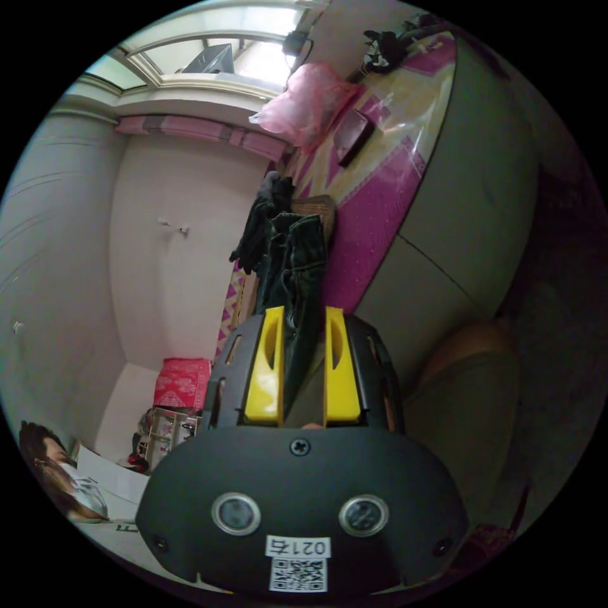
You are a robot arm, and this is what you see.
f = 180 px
Prompt: Report the depth value at the spot at pixel (161, 293). Use m. Leave out the unit.
Response: 2.0

Prompt: Which one is closer up, the spot at pixel (207, 222) or the spot at pixel (389, 448)?
Response: spot at pixel (389, 448)

Prompt: Estimate the camera's range to the spot at pixel (269, 153). Use m. Leave out the unit.
Response: 1.3

